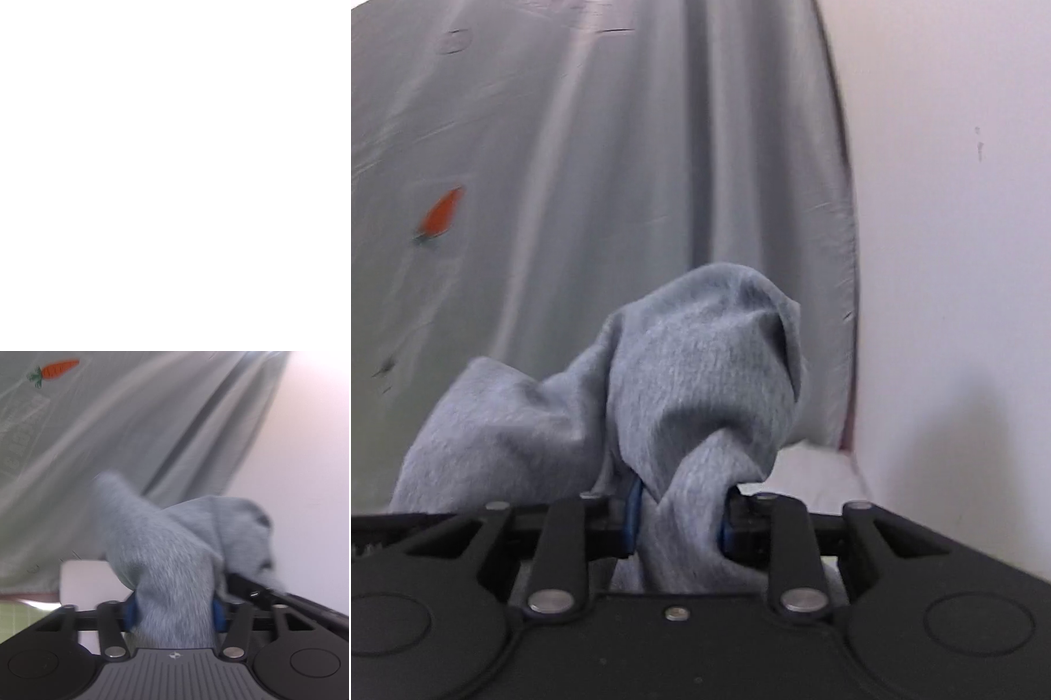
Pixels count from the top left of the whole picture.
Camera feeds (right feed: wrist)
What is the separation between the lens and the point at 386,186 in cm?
35.4

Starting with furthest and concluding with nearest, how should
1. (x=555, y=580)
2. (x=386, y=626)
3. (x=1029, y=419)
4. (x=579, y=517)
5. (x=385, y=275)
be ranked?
(x=385, y=275)
(x=1029, y=419)
(x=579, y=517)
(x=555, y=580)
(x=386, y=626)

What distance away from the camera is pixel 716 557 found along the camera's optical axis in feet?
0.312

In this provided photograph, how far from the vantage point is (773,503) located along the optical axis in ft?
0.315

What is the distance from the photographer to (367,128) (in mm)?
318

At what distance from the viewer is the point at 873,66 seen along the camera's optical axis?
0.925ft

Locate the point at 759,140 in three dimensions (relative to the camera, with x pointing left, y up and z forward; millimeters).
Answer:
(-58, 204, 379)

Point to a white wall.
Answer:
(991, 228)

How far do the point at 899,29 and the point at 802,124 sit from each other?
0.504ft

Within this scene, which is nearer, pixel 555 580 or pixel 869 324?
pixel 555 580

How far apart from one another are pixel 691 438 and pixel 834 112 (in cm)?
38.0

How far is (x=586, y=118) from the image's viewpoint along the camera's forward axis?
36.3 centimetres

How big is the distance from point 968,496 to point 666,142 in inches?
15.36

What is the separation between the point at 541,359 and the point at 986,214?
43.0 centimetres

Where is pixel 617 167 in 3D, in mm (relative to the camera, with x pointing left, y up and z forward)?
(79, 179, 385)

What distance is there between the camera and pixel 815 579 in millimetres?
62

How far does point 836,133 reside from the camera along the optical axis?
1.211 feet

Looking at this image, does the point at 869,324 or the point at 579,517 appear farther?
the point at 869,324
